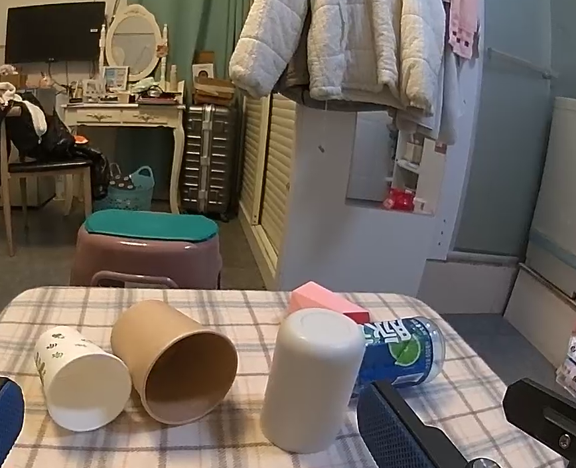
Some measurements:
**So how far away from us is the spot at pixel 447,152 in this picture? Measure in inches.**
about 59.7 inches

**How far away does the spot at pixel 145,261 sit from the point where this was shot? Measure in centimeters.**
about 81.9 centimeters

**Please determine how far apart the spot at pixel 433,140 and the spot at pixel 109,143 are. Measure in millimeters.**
about 1986 millimeters

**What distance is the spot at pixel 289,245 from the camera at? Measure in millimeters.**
about 1449 millimeters

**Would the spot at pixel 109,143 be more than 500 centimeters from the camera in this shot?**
no

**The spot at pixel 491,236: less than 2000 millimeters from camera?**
yes

